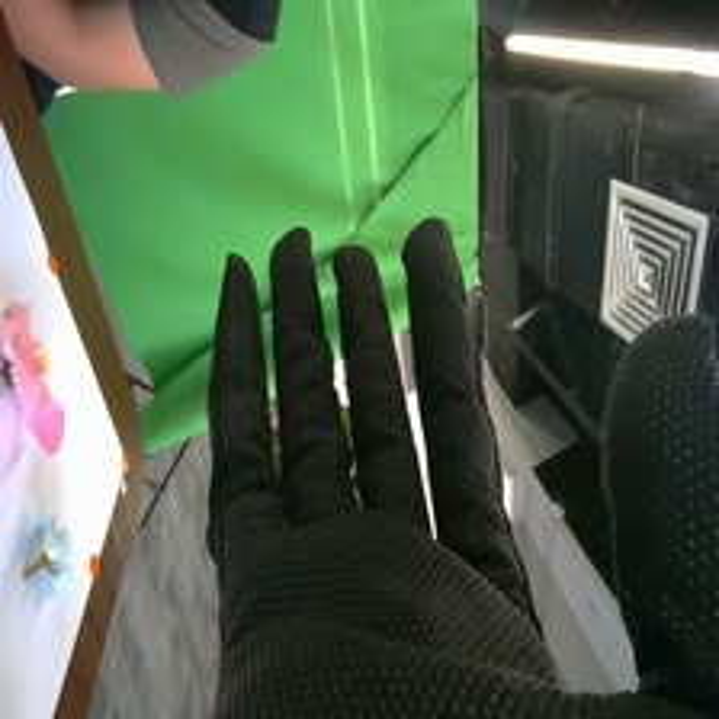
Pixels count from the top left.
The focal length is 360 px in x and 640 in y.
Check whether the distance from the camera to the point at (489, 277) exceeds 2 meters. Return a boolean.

True

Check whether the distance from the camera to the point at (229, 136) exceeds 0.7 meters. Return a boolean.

True

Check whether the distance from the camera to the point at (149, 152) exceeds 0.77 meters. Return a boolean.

True

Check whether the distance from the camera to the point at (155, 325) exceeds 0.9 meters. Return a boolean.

True

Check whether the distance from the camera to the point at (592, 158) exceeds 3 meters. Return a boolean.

False

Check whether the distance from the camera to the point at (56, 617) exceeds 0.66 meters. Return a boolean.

False

